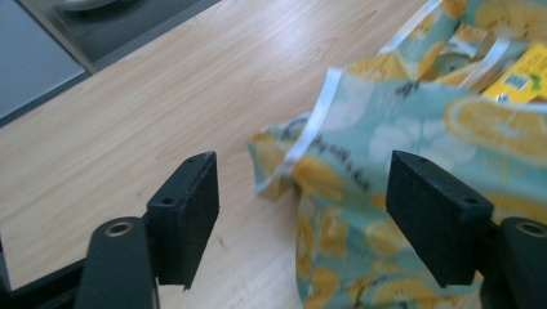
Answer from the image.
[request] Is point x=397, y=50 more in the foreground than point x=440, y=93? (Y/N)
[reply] N
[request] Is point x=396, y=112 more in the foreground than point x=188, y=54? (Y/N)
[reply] Y
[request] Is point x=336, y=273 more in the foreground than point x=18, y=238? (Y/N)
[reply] Y
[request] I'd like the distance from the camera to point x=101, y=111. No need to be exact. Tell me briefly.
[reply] Close to 34 cm.
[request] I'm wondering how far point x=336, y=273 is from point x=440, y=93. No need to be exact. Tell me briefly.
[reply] Somewhere around 12 cm.
